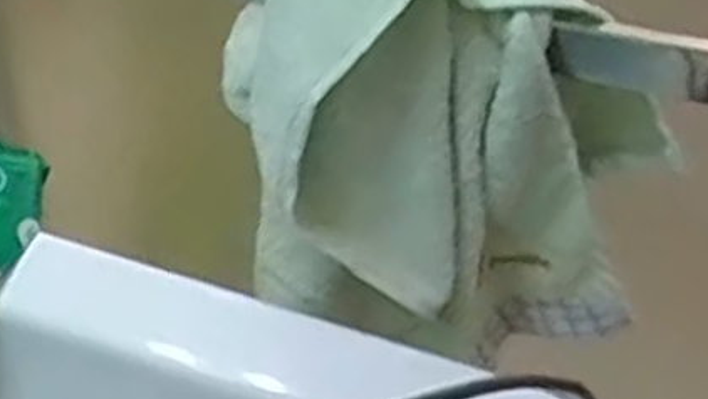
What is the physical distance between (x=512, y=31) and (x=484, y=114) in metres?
0.046

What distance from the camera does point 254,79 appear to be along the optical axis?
57.2 cm

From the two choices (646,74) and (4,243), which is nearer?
(646,74)

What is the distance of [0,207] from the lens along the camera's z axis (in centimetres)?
63.9

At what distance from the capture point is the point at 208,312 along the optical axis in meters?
0.621

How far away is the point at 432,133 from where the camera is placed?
0.570 m

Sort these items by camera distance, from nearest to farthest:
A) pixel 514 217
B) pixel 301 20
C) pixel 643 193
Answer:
pixel 301 20
pixel 514 217
pixel 643 193

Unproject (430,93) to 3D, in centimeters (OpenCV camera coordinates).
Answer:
(3.7, -5.2, 56.1)

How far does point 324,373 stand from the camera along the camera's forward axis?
0.605 m

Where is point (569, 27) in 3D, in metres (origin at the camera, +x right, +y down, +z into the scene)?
(0.103, -0.082, 0.558)

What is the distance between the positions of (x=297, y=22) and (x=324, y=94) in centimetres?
4.2

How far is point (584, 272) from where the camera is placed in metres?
0.628

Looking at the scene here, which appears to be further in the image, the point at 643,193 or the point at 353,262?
the point at 643,193

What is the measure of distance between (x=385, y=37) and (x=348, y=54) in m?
0.026

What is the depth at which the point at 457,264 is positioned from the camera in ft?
1.992

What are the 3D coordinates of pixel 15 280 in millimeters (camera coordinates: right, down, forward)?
(-187, 45, 633)

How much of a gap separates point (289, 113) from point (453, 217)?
10.8 cm

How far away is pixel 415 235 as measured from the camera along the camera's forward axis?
0.590 m

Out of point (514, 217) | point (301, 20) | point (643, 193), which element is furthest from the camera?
point (643, 193)

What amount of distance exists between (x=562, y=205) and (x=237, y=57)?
18.8 centimetres

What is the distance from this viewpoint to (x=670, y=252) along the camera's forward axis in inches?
28.22

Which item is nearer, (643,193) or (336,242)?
(336,242)

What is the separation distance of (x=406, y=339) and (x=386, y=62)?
0.165m
